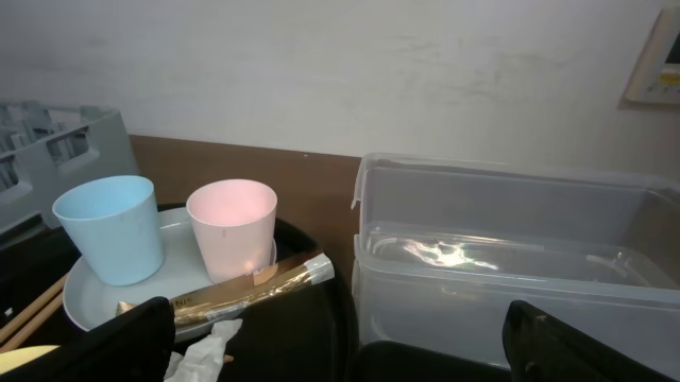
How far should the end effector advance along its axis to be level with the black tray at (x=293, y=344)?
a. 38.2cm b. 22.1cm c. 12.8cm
c.
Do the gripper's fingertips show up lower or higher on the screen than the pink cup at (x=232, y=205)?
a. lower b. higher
a.
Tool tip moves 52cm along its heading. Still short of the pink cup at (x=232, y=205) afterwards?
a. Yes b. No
b.
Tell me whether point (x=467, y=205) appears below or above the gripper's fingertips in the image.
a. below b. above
b.
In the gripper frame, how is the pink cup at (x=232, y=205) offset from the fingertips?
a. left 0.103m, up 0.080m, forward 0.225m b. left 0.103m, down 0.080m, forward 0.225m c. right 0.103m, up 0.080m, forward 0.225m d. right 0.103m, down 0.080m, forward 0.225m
b.
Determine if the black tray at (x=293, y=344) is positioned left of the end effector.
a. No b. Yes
b.
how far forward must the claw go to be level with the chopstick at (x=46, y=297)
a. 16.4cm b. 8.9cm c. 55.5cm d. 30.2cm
a.
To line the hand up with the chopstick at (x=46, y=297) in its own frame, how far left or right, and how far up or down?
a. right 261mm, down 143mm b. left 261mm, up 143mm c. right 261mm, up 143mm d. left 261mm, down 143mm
d.
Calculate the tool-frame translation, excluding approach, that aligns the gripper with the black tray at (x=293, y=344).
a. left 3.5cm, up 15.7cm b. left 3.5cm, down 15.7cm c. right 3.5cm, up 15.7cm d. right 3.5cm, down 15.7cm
b.
